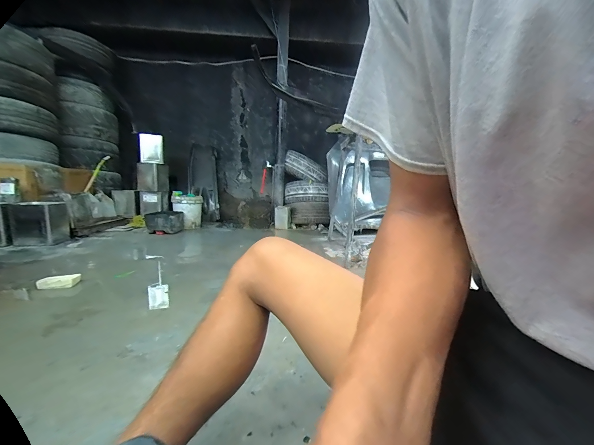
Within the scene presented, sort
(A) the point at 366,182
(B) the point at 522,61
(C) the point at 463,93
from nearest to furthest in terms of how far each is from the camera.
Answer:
(B) the point at 522,61, (C) the point at 463,93, (A) the point at 366,182

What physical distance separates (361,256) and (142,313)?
125.2 cm

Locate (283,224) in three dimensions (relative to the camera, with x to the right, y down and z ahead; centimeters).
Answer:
(-14.3, 2.2, 278.6)

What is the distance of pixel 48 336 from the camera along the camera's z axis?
2.591 ft

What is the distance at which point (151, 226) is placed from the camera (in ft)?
7.247

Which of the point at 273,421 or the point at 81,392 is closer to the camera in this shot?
the point at 273,421

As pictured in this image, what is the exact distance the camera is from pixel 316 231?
8.735 ft

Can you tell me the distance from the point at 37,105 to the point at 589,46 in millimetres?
2986

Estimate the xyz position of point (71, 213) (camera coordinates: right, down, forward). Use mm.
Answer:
(-1810, -71, 2066)

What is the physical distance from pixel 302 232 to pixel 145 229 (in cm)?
148.1

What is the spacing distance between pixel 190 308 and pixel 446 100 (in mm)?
1056

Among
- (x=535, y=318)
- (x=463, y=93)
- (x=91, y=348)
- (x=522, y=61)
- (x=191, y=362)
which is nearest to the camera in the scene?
(x=522, y=61)

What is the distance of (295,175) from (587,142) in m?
2.864

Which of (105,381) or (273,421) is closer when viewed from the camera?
(273,421)

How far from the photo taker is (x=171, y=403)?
0.362 meters

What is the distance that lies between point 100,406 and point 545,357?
2.533 feet

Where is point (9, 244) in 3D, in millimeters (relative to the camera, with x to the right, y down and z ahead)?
(-1870, 140, 1676)

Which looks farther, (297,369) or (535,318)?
(297,369)

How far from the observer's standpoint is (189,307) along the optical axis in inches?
39.57

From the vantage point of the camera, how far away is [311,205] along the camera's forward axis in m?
2.866

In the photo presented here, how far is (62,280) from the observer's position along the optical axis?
3.683 feet

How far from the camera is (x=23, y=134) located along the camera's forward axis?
193.5 centimetres

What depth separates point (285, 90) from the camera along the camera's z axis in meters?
2.296
